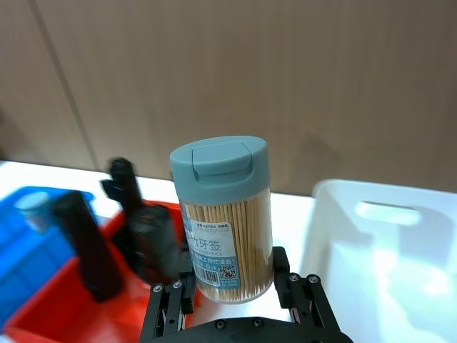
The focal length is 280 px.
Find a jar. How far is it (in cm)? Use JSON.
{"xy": [225, 222], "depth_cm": 12.5}
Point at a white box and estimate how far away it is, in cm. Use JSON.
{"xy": [386, 243], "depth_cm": 41.3}
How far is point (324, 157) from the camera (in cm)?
51.3
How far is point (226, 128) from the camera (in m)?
0.55
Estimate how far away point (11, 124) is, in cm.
74.5
